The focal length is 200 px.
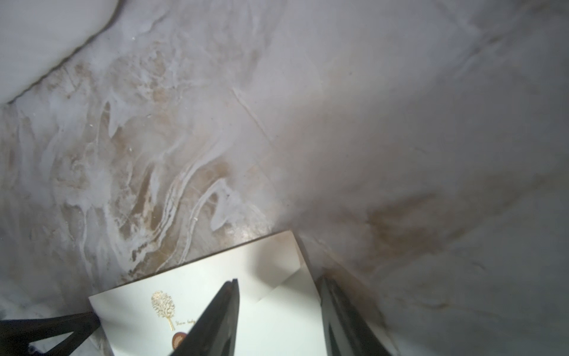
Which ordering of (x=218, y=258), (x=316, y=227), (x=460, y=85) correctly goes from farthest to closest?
(x=218, y=258) > (x=316, y=227) > (x=460, y=85)

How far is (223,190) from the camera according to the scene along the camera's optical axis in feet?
0.35

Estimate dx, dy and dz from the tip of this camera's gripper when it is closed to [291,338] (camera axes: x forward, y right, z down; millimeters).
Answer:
(10, 5, 29)

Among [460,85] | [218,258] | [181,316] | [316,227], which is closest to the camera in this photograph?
[460,85]

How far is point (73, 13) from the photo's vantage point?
97mm

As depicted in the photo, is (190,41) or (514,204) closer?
(514,204)

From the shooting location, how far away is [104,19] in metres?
0.11

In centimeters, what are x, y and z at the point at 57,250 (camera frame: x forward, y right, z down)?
(19.1, -21.2, 6.6)

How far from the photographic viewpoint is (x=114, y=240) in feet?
0.50

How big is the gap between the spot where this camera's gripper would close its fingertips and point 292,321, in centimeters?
2.2

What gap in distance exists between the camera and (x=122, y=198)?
14.0cm

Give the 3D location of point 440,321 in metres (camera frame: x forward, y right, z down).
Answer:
(0.079, 0.064, 0.054)

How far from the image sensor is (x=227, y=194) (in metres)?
0.11

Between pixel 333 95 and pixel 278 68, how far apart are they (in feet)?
0.09

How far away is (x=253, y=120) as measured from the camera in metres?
0.09

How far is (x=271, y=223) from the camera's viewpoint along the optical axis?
100 mm

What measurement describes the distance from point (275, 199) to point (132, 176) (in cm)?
10.2

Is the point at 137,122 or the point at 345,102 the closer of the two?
the point at 345,102

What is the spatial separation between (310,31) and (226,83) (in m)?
0.04

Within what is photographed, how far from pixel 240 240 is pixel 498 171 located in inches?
4.25

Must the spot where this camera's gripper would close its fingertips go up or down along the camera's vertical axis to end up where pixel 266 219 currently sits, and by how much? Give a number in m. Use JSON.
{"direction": "up", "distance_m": 0.030}

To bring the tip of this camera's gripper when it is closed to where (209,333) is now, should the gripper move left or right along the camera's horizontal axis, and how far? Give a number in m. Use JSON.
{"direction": "left", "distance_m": 0.023}

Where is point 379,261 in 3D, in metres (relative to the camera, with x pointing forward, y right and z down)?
(0.084, 0.042, 0.033)

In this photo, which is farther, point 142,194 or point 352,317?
point 142,194

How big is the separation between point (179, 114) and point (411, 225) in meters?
0.12

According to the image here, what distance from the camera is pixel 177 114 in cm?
10.9

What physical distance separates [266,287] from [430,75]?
0.365 feet
